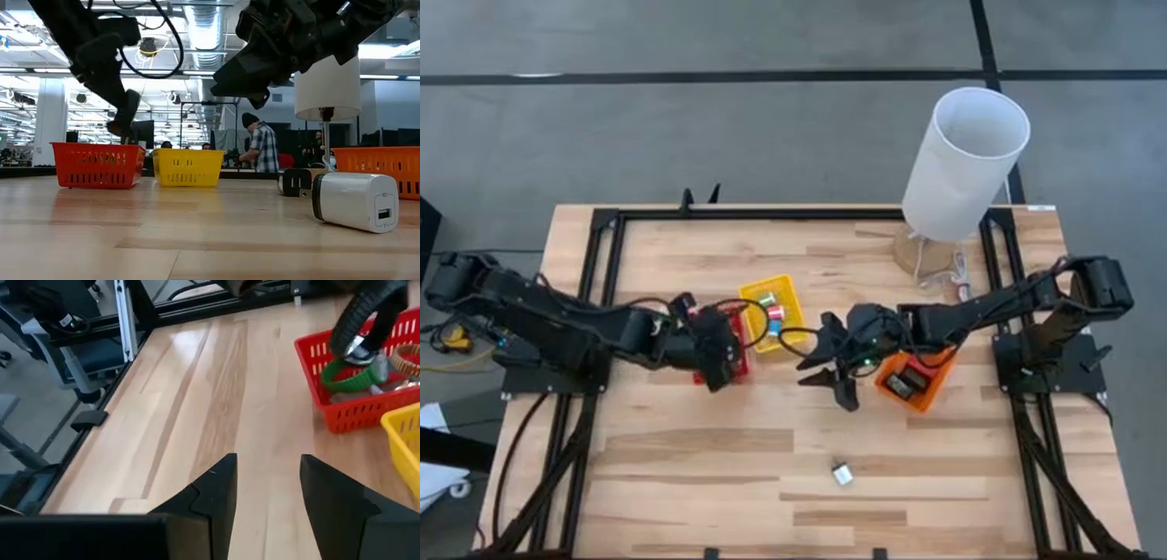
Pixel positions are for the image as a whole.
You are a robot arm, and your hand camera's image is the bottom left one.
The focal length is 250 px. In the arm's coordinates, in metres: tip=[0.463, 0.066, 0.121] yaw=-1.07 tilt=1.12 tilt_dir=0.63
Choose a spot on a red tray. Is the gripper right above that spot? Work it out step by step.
Red tray: pixel (362, 413)
Where the gripper would land: (299, 550)
Offset right in the image ≈ 0.075 m
Offset up in the image ≈ 0.102 m
Image right, in the arm's axes = (cos(yaw), sin(yaw)) = (cos(-1.07), sin(-1.07)) = (0.480, -0.877)
Image up, in the arm's axes = (-sin(yaw), cos(yaw)) = (0.877, 0.480)
Move = offset right × image right + offset up × image up = 0.075 × (0.480, -0.877) + 0.102 × (0.877, 0.480) = (0.125, -0.017) m
Target = tip + move = (0.463, 0.066) + (0.125, -0.017) = (0.588, 0.049) m
Distance to move = √(0.125² + (-0.017)²) = 0.126 m
Lined up (within 0.02 m)? 0.126 ≥ 0.02, so no
